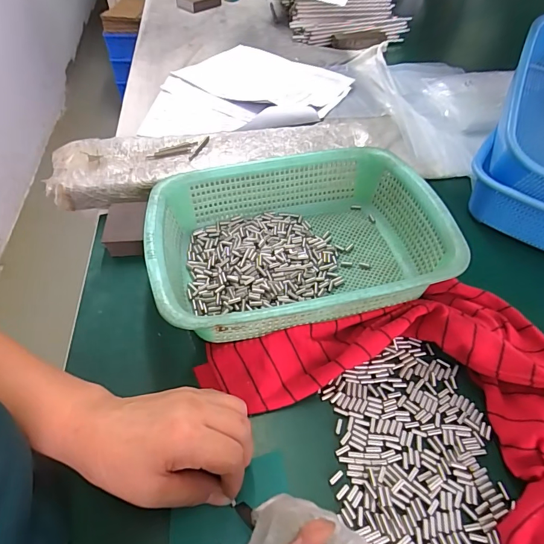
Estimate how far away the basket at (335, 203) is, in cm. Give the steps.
Edge pixels: (147, 275), (451, 213)
Actual size: about 33.8 cm
Apparent size = sqrt((451 - 147)^2 + (275 - 213)^2) = 310 px
Focal length: about 400 px
Depth = focal length * actual size / apparent size = 400 * 33.8 / 310 = 43.6 cm
